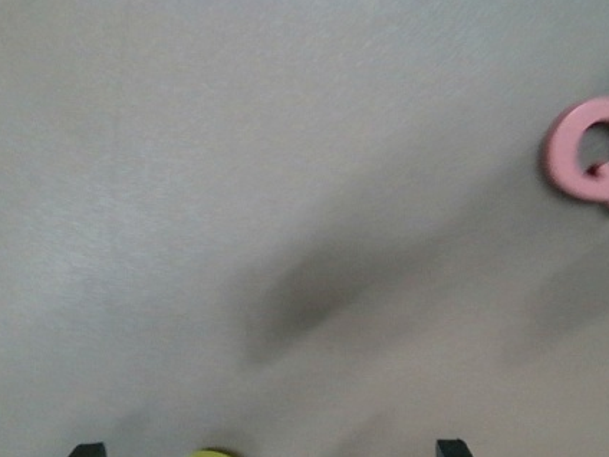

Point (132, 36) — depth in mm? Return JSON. {"value_mm": 188}
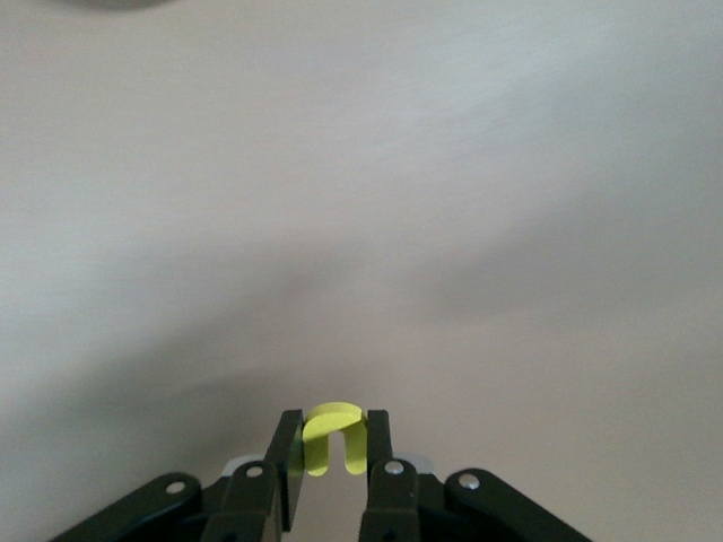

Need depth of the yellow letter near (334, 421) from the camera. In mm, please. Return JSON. {"value_mm": 148}
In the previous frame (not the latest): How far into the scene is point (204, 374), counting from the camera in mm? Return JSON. {"value_mm": 210}
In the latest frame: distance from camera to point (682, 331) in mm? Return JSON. {"value_mm": 300}
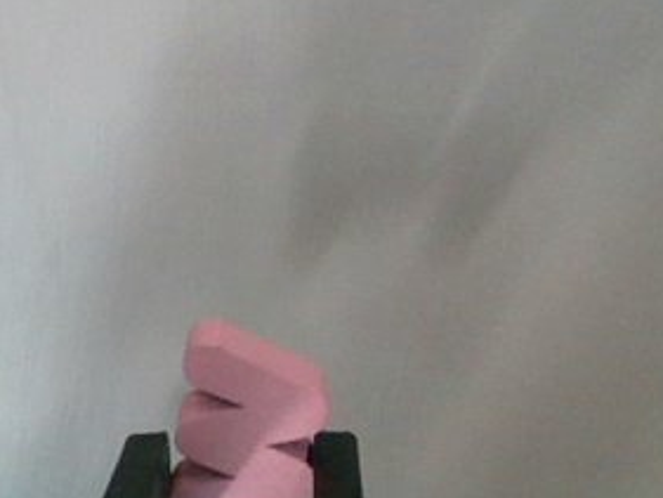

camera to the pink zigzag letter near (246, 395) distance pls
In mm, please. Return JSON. {"value_mm": 147}
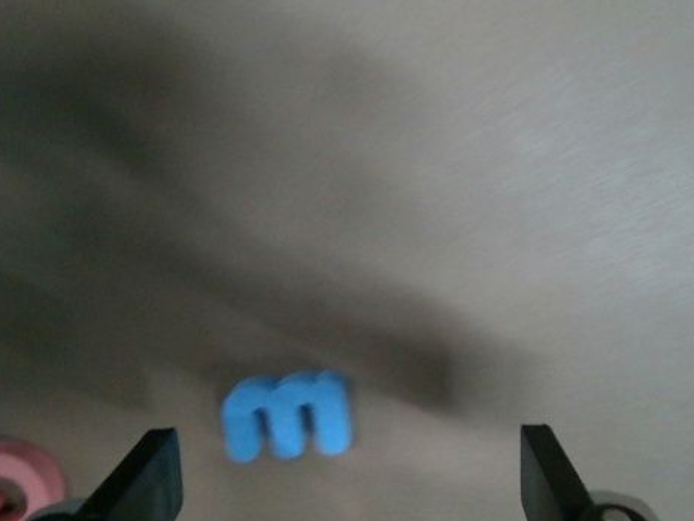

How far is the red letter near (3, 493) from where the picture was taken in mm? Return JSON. {"value_mm": 196}
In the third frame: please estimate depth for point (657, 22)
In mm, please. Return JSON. {"value_mm": 194}
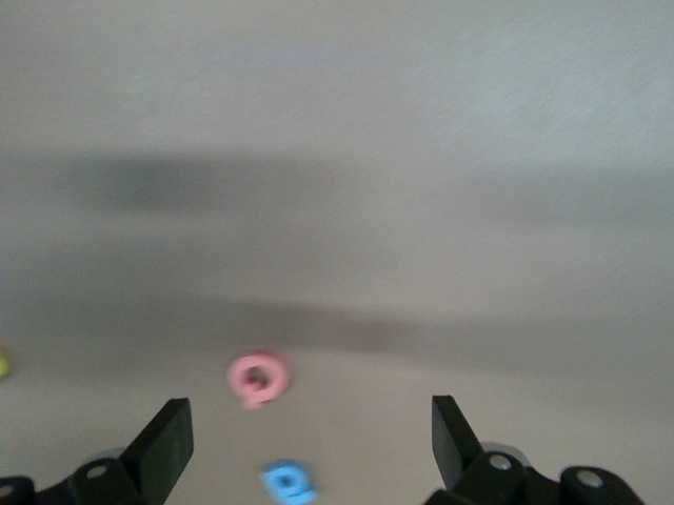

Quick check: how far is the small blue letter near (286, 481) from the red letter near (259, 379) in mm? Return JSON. {"value_mm": 79}
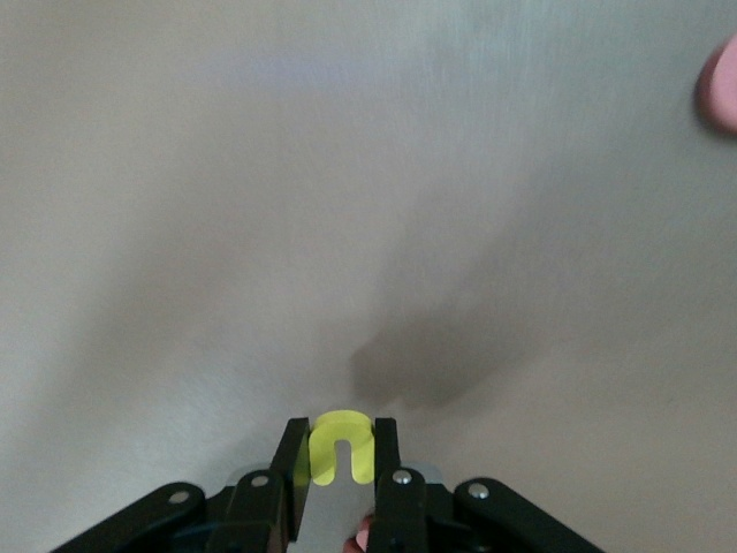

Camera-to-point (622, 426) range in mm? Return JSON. {"value_mm": 170}
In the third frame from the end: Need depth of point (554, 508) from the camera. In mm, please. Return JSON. {"value_mm": 118}
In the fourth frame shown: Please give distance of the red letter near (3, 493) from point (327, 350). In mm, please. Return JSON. {"value_mm": 115}
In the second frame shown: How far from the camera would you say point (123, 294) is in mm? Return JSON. {"value_mm": 262}
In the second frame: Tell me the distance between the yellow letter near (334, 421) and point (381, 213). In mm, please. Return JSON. {"value_mm": 148}
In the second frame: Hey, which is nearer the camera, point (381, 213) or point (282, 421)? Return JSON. {"value": "point (282, 421)"}
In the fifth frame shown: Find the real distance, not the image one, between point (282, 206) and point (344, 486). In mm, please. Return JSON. {"value_mm": 195}
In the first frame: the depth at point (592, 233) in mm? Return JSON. {"value_mm": 189}
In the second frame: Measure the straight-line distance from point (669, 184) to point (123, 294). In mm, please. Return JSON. {"value_mm": 350}
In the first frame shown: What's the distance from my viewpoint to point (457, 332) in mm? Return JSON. {"value_mm": 199}
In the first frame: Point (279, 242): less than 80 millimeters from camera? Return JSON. {"value": false}
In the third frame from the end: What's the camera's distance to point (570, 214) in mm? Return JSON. {"value_mm": 163}
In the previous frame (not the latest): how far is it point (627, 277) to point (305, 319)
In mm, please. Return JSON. {"value_mm": 184}
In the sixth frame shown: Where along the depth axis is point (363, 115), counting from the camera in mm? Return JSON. {"value_mm": 161}
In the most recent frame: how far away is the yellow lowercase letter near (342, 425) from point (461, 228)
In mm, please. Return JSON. {"value_mm": 81}
